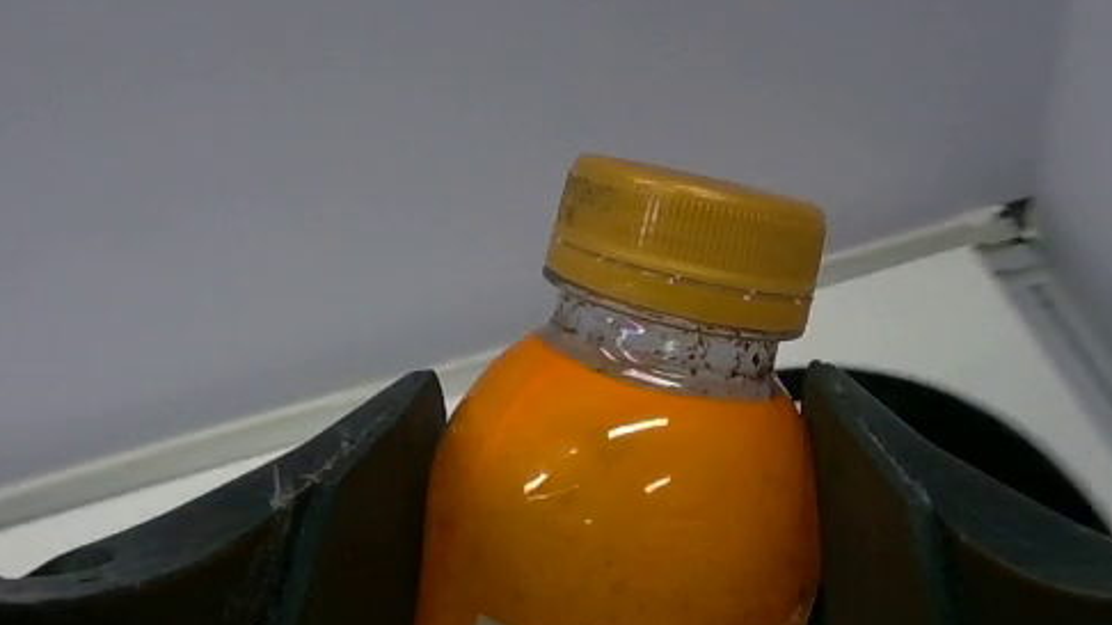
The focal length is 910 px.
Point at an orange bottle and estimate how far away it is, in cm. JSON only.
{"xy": [609, 568], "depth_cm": 10.7}
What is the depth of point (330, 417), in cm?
68.3
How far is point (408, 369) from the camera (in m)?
0.679
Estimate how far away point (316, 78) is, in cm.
49.2
